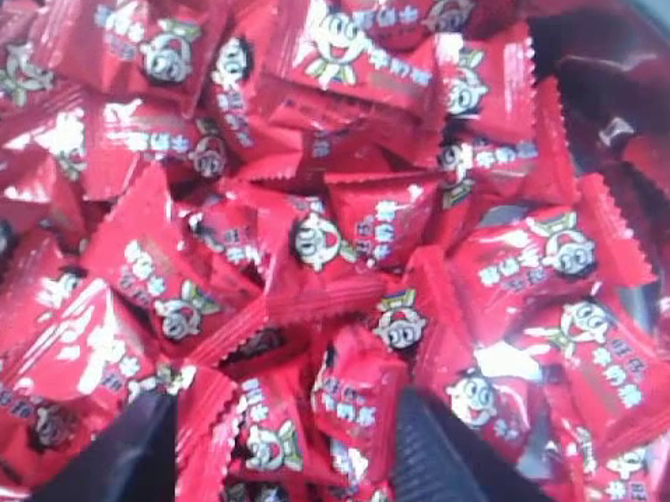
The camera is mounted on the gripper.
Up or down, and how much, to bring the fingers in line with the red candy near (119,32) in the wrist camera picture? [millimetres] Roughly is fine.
Up by 64 millimetres
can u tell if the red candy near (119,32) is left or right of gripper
Left
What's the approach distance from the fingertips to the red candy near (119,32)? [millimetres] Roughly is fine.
60 millimetres
